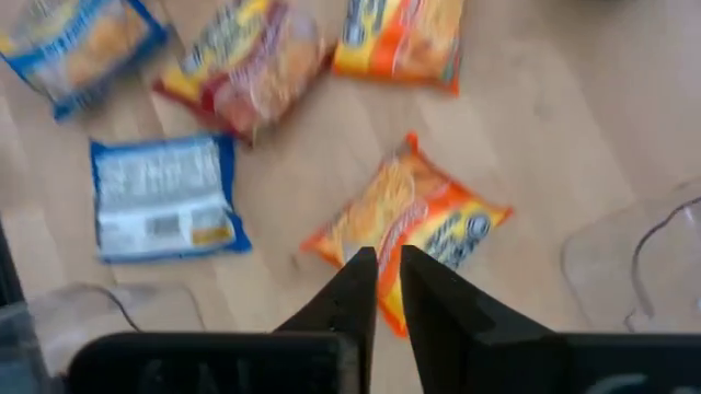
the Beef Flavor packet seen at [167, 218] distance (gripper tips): 0.260 m.
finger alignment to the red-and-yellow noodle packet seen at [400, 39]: Right by 0.030 m, up by 0.077 m.
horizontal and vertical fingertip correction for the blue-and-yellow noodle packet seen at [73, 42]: Left by 0.265 m, up by 0.077 m.
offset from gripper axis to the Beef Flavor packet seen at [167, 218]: Left by 0.171 m, down by 0.067 m.
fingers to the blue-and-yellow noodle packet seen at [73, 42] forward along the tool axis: 0.253 m.
